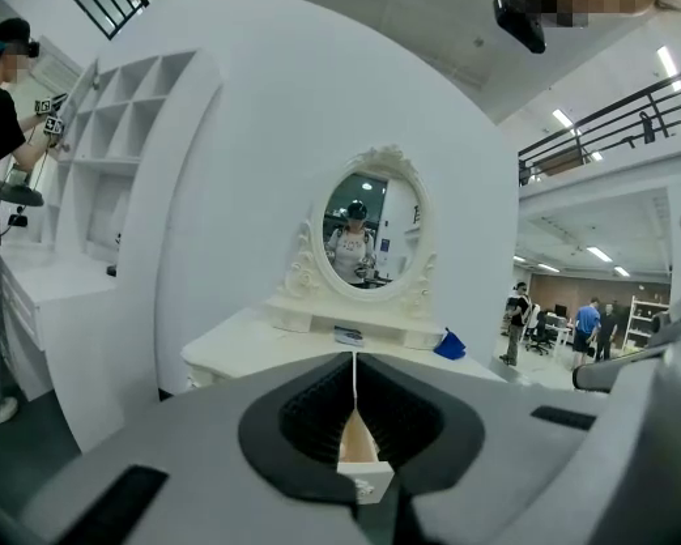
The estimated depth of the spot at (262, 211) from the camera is 829 mm.
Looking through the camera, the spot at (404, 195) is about 852 mm away.
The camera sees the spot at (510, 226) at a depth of 937 mm.
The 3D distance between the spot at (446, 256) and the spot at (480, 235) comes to 262 mm.
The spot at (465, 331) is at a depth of 931 mm.
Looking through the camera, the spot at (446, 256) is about 885 mm away.
